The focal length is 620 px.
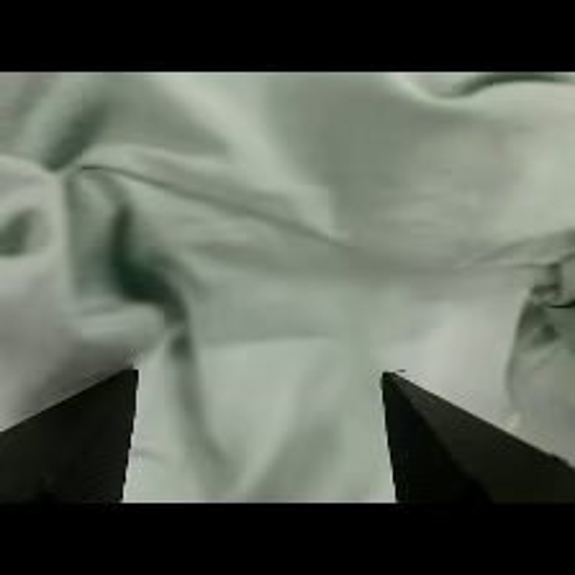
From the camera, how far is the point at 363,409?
0.240 metres

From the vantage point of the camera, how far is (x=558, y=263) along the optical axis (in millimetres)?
264

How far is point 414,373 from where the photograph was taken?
9.81 inches

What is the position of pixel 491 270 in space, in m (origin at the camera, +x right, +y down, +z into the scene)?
(0.092, -0.011, 0.254)

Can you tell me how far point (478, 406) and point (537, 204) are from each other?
0.088 meters

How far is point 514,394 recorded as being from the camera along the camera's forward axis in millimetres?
270

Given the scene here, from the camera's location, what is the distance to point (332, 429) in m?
0.236

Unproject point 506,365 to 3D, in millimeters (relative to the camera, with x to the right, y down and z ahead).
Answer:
(103, 29, 265)

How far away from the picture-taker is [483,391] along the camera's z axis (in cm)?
26.3

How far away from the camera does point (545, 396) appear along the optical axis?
27.7 centimetres

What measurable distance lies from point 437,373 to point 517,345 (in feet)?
0.136

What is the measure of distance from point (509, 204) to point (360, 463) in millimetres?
117

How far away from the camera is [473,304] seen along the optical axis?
258 millimetres

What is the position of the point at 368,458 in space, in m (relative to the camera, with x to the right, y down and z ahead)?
(0.040, 0.064, 0.244)

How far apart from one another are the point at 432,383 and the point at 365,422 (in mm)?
34

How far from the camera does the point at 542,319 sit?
0.269 meters
